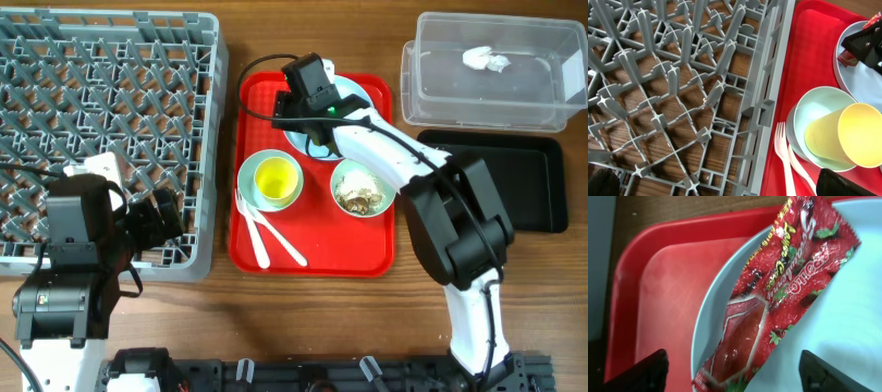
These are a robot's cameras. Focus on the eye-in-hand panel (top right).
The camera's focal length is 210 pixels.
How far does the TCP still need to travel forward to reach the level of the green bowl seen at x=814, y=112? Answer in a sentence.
The gripper's remaining advance to be level with the green bowl seen at x=814, y=112 is 22.7 centimetres.
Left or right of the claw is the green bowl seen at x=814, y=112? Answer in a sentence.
Compared with the jaws, the green bowl seen at x=814, y=112 is off to the right.
